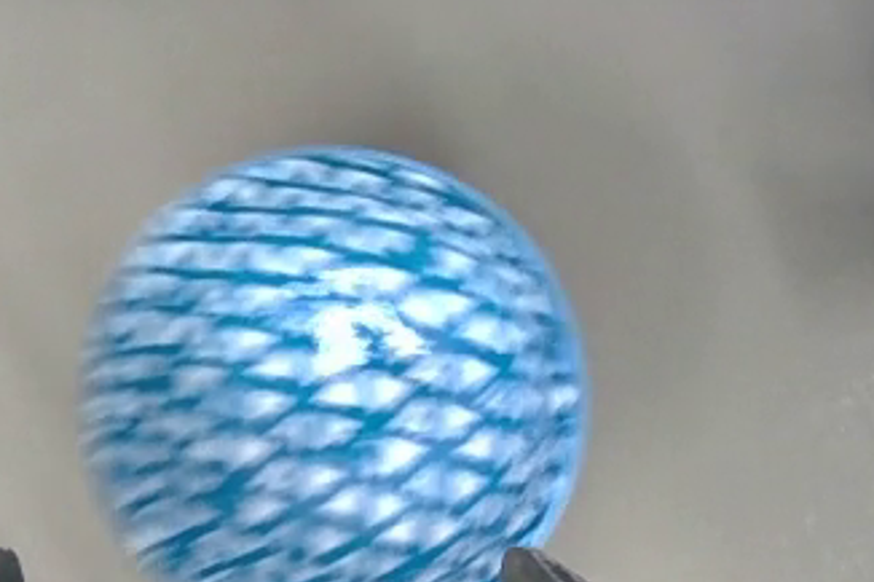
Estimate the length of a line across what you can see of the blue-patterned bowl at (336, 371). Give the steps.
True size ≈ 11.4 cm
Edges: (84, 403), (583, 403)
Size in pixels = 583 - 84 = 499 px
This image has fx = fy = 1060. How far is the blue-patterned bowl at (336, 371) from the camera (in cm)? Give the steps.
Distance = focal length · true size / size in pixels = 1060 · 11.4 / 499 = 24.2 cm
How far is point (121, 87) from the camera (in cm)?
32.5
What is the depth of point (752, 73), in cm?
26.8
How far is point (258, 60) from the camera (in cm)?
31.1
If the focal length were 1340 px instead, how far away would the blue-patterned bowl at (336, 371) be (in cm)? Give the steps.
Distance = focal length · true size / size in pixels = 1340 · 11.4 / 499 = 30.6 cm
